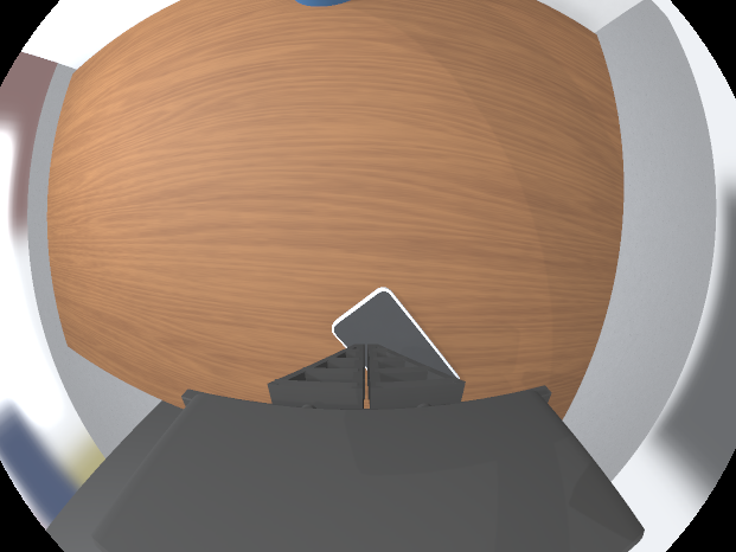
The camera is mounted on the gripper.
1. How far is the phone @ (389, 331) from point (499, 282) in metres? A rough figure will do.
0.12 meters
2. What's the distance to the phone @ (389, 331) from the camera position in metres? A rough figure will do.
0.23 meters
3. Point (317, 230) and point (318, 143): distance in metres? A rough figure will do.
0.08 meters
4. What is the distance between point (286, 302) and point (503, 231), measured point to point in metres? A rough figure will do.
0.22 meters
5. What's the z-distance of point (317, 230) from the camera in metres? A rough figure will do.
0.22 meters
